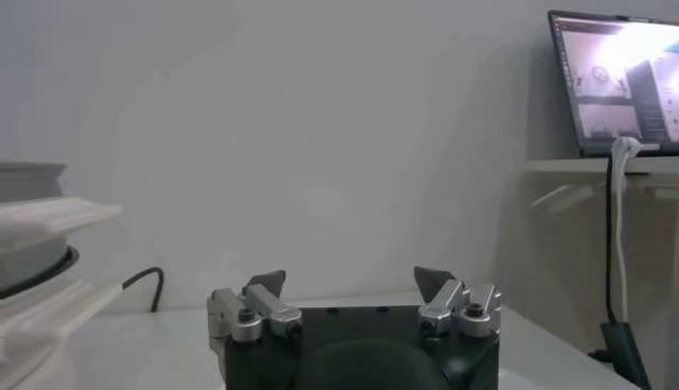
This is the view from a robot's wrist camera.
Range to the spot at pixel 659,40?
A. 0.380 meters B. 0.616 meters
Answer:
B
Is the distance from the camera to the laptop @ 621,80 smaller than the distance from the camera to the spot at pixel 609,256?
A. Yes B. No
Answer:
B
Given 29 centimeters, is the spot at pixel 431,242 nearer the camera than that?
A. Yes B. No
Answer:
B
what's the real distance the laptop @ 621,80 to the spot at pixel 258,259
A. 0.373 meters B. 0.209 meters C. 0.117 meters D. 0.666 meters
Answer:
D
